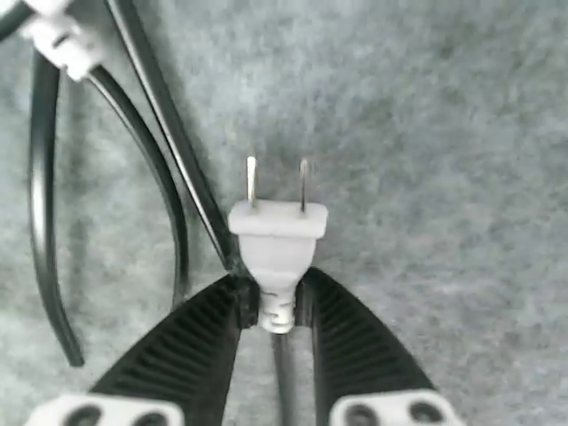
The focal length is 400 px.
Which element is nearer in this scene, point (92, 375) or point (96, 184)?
point (96, 184)

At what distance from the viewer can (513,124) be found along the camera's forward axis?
0.309 feet

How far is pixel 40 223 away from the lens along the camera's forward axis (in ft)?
0.33

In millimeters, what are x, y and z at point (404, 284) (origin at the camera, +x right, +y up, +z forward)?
(32, -20, 114)

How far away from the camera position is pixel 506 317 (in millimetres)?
118

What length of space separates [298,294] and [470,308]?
50 mm

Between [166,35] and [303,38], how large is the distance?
30 millimetres

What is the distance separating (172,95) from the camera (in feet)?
0.31

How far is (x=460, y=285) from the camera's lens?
0.11 m

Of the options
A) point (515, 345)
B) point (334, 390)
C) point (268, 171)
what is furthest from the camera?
point (515, 345)

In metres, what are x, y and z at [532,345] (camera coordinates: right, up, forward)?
(0.073, -0.040, 0.122)

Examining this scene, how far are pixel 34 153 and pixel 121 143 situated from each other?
20 millimetres

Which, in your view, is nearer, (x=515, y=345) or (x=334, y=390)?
(x=334, y=390)

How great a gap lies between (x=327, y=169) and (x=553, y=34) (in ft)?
0.18

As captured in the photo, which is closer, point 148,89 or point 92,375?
point 148,89

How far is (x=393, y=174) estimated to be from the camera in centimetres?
10.0

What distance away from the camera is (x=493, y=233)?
10.6 cm

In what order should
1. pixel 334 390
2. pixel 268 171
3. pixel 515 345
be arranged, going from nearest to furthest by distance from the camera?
1. pixel 334 390
2. pixel 268 171
3. pixel 515 345

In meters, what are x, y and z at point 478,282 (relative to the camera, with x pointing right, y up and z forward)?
(0.053, -0.019, 0.113)

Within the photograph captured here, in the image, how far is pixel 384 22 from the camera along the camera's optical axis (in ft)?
0.28

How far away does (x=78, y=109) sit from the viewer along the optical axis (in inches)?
3.73

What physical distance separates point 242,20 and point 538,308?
0.365ft
